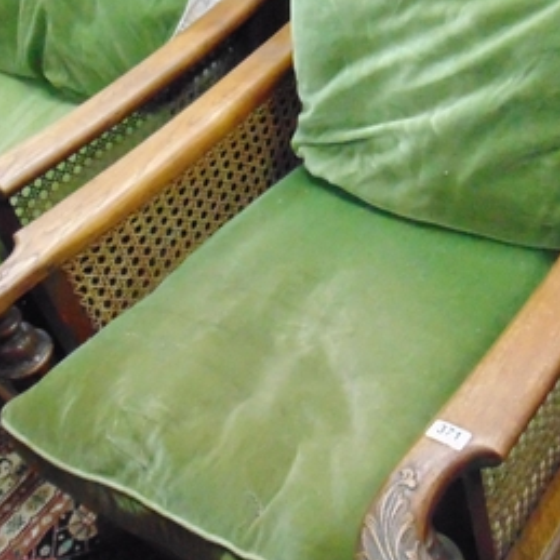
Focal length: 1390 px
### Give me the range from the camera to the green velvet seat cushion at 275,390.
5.1 ft

